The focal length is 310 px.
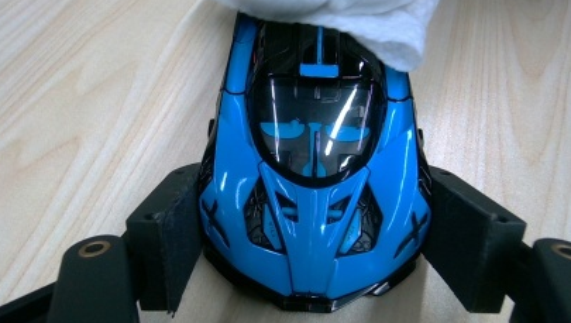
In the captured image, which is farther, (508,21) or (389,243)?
(508,21)

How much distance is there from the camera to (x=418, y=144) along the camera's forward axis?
0.082 metres

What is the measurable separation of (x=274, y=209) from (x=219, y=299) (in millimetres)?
40

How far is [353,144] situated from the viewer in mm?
80

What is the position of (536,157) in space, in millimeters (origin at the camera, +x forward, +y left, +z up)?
(116, -95, 2)

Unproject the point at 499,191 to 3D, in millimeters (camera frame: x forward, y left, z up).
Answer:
(110, -77, -11)

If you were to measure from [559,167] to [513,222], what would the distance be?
0.077 m

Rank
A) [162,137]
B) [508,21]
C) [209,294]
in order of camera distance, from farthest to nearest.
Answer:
[508,21] → [162,137] → [209,294]

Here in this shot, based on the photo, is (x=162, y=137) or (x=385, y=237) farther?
(x=162, y=137)

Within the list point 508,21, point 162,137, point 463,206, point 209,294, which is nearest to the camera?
point 463,206

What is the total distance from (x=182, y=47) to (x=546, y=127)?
6.16 inches

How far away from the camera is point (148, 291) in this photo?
0.064m

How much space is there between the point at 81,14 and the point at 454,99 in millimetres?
179

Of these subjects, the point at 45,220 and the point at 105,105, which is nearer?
the point at 45,220

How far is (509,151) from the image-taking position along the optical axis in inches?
4.61

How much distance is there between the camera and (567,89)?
5.12 inches

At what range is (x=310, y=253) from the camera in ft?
0.238

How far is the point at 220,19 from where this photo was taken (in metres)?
0.147

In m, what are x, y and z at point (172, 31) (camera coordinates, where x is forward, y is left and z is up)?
(0.143, 0.054, 0.062)

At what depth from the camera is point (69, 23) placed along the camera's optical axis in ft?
0.477

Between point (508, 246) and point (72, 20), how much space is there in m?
0.192

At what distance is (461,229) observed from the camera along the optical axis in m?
0.070

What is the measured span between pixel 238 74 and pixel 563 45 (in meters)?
0.152
